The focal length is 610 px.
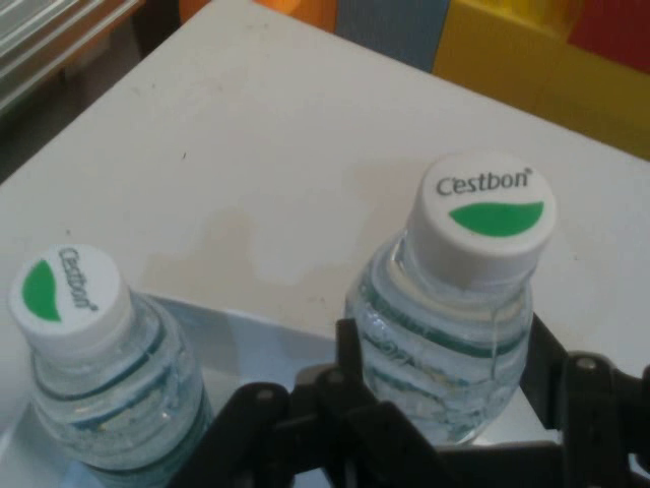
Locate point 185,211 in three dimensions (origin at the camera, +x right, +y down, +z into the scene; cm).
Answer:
(-10.2, -2.3, 44.6)

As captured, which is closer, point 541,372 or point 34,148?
point 541,372

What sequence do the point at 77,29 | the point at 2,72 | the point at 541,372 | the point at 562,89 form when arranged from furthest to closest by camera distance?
the point at 562,89 > the point at 77,29 > the point at 2,72 > the point at 541,372

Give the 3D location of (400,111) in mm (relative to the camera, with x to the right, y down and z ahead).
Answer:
(64, -112, 524)

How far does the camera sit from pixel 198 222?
441 mm

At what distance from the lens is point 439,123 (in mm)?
519

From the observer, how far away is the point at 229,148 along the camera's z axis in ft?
1.59

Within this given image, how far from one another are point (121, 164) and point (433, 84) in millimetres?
274

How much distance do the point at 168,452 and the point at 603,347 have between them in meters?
0.29

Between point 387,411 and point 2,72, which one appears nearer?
point 387,411

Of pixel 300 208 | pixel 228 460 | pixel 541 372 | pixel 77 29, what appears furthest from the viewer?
pixel 77 29

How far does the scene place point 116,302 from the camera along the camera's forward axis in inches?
7.26

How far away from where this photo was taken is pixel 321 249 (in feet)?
1.43

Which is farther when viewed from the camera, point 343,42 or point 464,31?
point 464,31

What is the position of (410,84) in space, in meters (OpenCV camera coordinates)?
(0.075, -0.140, 0.544)

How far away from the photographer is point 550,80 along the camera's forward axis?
0.76m

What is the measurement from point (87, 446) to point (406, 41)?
0.77 metres

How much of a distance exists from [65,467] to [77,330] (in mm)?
195

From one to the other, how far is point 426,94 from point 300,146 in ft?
0.43

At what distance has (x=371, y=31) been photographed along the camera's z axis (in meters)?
0.90

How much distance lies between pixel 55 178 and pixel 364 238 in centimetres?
23.0

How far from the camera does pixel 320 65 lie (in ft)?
1.80

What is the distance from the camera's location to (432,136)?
510 mm
